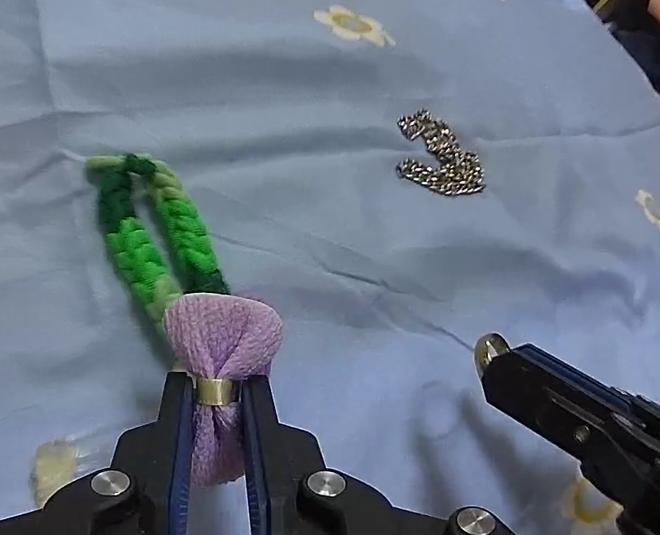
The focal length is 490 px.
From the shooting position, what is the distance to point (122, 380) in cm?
13.3

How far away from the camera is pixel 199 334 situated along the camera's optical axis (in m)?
0.125

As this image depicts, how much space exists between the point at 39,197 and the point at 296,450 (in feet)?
0.400

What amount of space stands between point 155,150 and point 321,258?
0.076 m

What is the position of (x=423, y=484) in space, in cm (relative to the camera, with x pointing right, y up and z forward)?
(3.7, -7.7, 16.5)

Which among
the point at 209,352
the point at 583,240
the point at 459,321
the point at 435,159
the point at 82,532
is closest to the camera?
the point at 82,532

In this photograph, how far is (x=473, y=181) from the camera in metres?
0.264

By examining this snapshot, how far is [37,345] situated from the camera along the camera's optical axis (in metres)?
0.125

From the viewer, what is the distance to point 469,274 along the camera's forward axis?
0.737 ft

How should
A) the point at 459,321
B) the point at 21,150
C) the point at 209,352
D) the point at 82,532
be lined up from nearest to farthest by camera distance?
the point at 82,532 < the point at 209,352 < the point at 21,150 < the point at 459,321

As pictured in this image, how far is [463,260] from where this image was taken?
22.7 cm

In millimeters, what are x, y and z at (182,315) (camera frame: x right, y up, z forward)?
(-40, -13, 129)

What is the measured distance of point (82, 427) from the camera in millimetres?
121

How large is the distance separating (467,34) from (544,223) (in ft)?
0.596

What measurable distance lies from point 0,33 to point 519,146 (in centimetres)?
31.0

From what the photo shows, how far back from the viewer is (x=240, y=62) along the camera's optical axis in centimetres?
21.6

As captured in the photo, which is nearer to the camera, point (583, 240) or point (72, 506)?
point (72, 506)

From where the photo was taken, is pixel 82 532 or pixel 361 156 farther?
pixel 361 156

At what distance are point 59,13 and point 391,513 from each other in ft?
0.759

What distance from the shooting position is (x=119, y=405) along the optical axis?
12.9cm

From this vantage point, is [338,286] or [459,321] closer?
[338,286]

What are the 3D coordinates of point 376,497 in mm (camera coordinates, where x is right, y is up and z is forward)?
(10, -39, 79)

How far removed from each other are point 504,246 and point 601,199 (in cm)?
16.1
